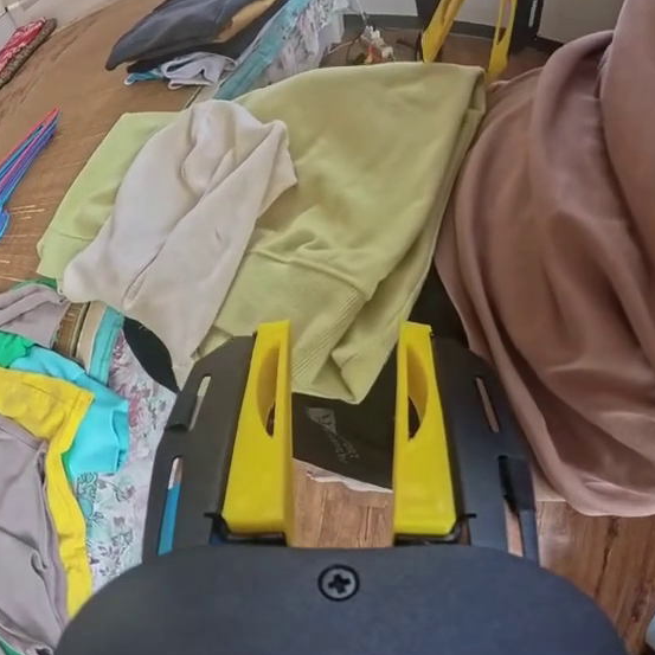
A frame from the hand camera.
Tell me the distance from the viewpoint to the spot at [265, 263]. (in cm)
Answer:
25.7
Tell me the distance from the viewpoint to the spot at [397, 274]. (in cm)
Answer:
20.5
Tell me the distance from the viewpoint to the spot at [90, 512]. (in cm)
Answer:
34.1
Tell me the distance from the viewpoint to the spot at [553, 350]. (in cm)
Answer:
14.7
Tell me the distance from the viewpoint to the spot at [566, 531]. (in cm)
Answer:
69.0
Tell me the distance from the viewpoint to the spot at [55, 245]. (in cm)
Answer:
37.4
